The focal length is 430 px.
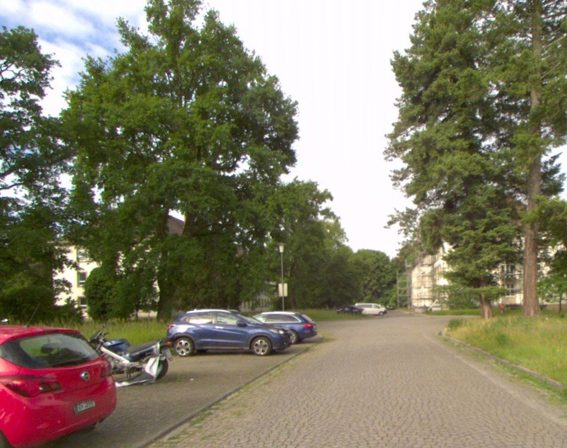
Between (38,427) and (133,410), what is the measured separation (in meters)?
3.27

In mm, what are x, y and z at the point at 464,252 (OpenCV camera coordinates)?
(10917, 1514, 24304)

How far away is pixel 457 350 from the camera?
567 inches

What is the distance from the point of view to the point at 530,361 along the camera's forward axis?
916 centimetres

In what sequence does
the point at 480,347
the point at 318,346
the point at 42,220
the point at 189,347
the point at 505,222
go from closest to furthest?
the point at 480,347
the point at 189,347
the point at 318,346
the point at 505,222
the point at 42,220

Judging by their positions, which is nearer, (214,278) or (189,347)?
(189,347)

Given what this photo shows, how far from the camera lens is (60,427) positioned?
491 cm

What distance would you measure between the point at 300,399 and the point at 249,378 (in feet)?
10.9

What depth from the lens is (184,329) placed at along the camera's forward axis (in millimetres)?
15057

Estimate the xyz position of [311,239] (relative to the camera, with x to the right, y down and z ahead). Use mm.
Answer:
(5470, 2712, 75556)

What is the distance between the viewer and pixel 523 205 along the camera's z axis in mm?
26369

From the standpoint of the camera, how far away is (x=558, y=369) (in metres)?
7.90

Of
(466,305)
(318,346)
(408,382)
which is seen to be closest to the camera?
(408,382)

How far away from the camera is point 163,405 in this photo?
8061mm

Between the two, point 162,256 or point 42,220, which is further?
point 162,256

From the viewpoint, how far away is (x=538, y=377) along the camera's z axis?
25.7ft

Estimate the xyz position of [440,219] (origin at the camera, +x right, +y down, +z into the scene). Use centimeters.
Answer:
(987, -41, 2578)

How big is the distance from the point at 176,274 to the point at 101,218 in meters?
8.13

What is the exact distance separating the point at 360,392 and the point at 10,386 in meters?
5.17

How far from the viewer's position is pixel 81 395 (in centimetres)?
533

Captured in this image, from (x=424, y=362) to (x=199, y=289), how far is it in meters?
45.5

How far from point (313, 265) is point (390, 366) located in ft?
205

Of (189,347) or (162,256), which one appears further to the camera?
(162,256)
